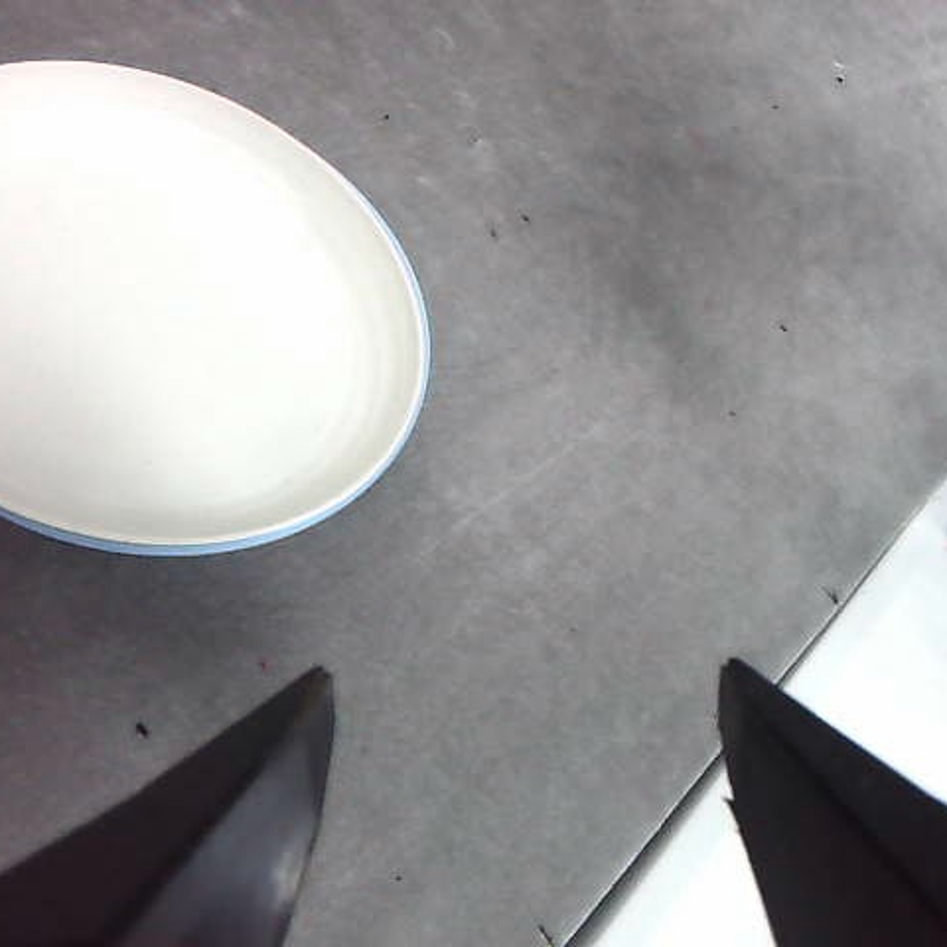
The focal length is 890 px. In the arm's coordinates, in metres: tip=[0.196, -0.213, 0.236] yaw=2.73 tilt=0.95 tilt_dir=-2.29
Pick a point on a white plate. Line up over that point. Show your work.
White plate: at (131, 296)
Going straight down, the gripper lands at: (279, 876)
Error right in the picture ≈ -0.084 m
Error up in the picture ≈ 0.179 m
Picture right, in the arm's axes = (cos(yaw), sin(yaw)) = (cos(2.73), sin(2.73)) = (-0.916, 0.400)
Picture up, in the arm's axes = (-sin(yaw), cos(yaw)) = (-0.400, -0.916)
Move = error right · picture right + error up · picture up = -0.084 · (-0.916, 0.400) + 0.179 · (-0.400, -0.916) = (0.005, -0.198) m
Goal = tip + move = (0.196, -0.213) + (0.005, -0.198) = (0.201, -0.411) m
Length of the move = √(0.005² + (-0.198)²) = 0.198 m
Lined up to begin with (within 0.02 m)? 0.198 ≥ 0.02, so no
